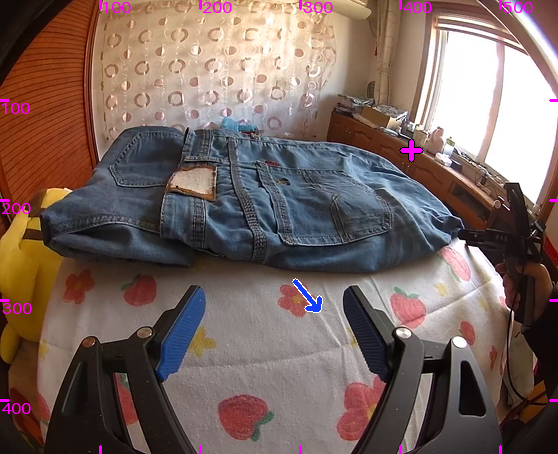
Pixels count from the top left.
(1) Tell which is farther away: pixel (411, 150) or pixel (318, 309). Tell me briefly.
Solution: Probably pixel (411, 150).
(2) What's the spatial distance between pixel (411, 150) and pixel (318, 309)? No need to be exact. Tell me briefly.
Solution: roughly 158 cm
